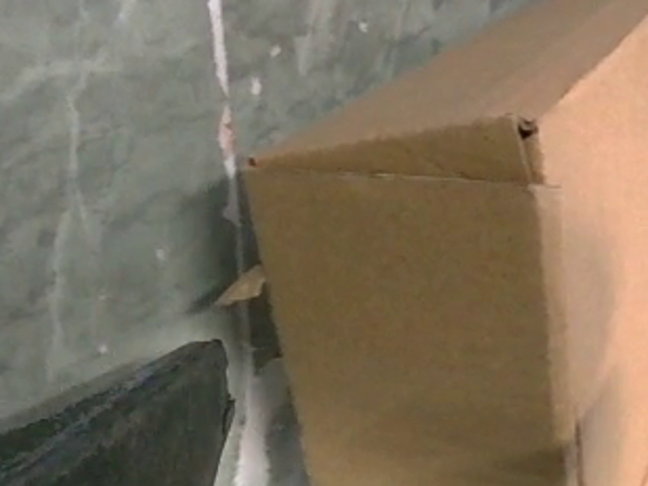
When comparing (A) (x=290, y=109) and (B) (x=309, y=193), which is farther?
(A) (x=290, y=109)

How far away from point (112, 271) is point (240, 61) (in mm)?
48

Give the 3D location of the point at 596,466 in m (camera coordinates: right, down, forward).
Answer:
(0.046, 0.038, 0.149)

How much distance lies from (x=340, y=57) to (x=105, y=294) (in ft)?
0.25

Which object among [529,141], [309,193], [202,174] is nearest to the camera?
[529,141]

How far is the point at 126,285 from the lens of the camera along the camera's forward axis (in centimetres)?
17.2

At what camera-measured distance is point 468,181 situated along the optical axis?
13.1cm

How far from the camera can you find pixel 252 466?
0.20m

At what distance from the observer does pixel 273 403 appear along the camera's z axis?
8.05 inches

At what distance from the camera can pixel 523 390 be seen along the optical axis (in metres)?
0.14

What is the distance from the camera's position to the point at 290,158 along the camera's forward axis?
14.8 centimetres

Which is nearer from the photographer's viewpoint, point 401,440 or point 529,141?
point 529,141

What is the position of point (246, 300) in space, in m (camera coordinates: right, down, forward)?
(-0.015, 0.012, 0.194)

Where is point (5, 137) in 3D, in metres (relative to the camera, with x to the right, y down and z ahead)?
(-0.048, -0.016, 0.152)

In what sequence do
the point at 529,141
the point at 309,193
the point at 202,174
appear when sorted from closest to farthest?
the point at 529,141
the point at 309,193
the point at 202,174

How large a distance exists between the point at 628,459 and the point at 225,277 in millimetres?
88

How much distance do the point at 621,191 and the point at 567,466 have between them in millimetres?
54

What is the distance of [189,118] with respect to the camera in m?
0.18

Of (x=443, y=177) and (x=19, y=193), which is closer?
(x=443, y=177)

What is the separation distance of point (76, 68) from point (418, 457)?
86 millimetres

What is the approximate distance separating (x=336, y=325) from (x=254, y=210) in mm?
23

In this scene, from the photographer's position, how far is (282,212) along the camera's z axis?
5.98 inches

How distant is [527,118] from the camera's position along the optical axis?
0.13m
